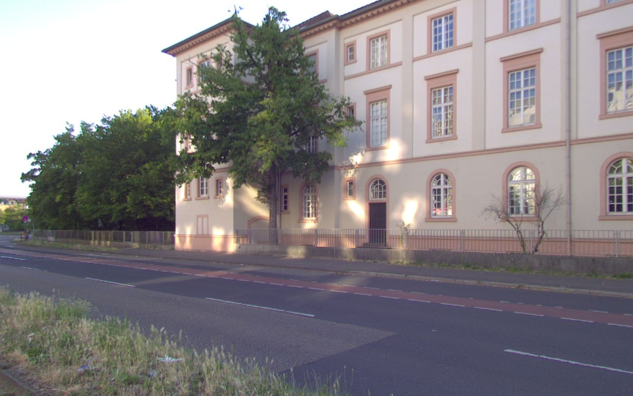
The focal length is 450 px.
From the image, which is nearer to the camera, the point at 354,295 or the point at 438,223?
the point at 354,295

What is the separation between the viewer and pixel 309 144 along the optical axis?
2683cm

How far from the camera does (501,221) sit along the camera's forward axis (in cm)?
1990

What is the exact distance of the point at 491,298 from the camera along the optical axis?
10.3m

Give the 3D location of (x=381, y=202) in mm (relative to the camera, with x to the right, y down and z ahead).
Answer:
(3388, 251, 23779)

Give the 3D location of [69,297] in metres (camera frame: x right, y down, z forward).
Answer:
(-5.37, 2.09, 9.35)

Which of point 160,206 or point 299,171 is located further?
point 160,206

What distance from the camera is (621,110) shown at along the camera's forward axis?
17658 millimetres

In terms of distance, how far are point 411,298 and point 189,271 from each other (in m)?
9.57

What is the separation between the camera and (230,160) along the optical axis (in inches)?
997

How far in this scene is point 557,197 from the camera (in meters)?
18.6

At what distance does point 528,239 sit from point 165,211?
24.6m

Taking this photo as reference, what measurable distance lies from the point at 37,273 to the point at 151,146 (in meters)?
21.1

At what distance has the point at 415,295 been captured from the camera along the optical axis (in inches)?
418

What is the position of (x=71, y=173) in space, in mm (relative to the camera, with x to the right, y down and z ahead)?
(-20734, -2001, 36816)

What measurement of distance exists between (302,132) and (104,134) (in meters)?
19.2

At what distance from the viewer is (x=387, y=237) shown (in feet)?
77.0

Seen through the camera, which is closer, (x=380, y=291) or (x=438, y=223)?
(x=380, y=291)

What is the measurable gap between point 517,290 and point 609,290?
6.62 feet

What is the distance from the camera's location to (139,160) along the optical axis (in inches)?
1372

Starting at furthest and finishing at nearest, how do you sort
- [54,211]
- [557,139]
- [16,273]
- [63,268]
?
[54,211] → [557,139] → [63,268] → [16,273]

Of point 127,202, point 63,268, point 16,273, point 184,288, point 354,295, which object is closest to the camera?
point 354,295

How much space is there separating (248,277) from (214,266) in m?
5.44
